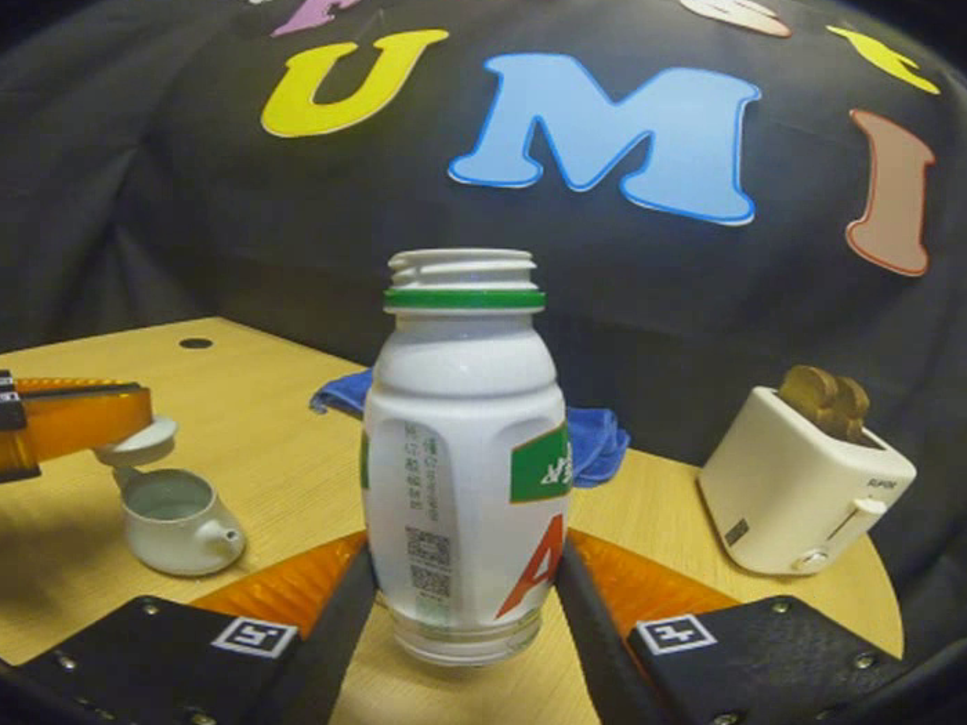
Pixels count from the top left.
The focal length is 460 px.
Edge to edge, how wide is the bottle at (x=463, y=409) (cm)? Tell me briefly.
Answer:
The real-world width of the bottle at (x=463, y=409) is close to 5.2 centimetres.
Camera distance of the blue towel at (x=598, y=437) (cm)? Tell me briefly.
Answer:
The range from the camera to the blue towel at (x=598, y=437) is 43.2 centimetres.
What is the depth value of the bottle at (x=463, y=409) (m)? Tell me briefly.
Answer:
In camera coordinates, the bottle at (x=463, y=409) has a depth of 0.097 metres.
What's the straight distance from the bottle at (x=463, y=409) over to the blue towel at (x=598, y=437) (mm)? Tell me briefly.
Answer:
Straight-line distance, the bottle at (x=463, y=409) to the blue towel at (x=598, y=437): 366 millimetres.
